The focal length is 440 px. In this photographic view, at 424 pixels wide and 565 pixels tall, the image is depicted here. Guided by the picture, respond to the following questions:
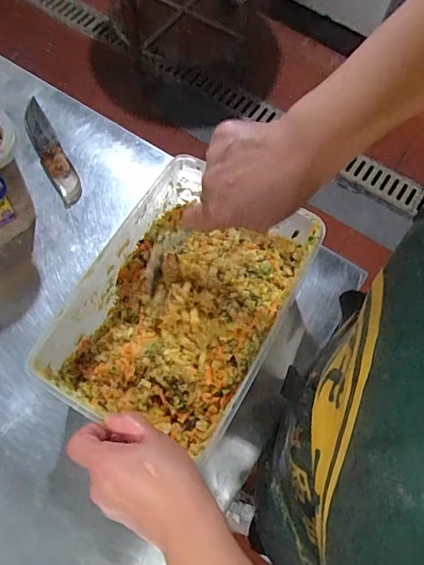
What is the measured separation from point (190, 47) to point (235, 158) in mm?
1592

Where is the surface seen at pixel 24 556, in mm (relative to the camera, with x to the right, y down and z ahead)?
(-191, 279, 447)

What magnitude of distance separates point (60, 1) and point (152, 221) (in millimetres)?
1665

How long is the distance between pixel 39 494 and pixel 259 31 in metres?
1.809

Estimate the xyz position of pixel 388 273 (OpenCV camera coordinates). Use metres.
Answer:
(0.091, -0.005, 0.226)

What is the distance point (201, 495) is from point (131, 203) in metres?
0.420

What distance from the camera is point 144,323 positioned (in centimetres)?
48.3

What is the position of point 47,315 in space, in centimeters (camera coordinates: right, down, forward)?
(-20.5, 4.1, 54.7)

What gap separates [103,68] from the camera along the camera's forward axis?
1694 millimetres

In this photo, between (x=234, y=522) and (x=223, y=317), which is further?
(x=234, y=522)

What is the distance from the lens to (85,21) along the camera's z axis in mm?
1733

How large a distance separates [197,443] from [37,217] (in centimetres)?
38.2

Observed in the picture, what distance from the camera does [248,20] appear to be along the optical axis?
1.718 meters

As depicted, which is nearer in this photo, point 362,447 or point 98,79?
point 362,447

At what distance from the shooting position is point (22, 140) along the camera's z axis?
0.644m

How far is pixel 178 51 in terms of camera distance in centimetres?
166.6

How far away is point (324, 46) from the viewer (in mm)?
1755

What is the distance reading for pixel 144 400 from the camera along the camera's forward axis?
43.1cm

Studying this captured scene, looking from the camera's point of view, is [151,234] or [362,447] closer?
[362,447]

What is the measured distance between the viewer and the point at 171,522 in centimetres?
30.8

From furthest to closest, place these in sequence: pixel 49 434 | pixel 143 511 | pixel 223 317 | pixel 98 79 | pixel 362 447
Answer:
pixel 98 79 → pixel 49 434 → pixel 223 317 → pixel 143 511 → pixel 362 447

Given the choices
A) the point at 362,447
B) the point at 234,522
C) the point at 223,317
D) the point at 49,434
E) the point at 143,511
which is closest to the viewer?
the point at 362,447

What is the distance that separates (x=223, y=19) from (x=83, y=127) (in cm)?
130.3
